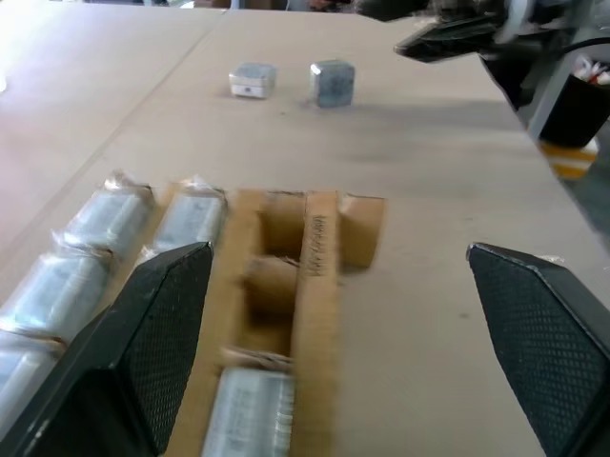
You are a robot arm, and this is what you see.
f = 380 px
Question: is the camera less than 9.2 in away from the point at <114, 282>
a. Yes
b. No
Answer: a. Yes

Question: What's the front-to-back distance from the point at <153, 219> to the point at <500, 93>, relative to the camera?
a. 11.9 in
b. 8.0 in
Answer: b. 8.0 in

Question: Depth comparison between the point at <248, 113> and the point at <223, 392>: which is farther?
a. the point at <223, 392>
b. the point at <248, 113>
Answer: b. the point at <248, 113>

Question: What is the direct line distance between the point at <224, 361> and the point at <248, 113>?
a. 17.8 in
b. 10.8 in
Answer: b. 10.8 in

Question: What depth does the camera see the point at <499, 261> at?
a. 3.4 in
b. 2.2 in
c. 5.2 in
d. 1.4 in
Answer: a. 3.4 in

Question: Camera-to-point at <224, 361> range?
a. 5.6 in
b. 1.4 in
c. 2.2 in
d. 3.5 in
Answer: a. 5.6 in

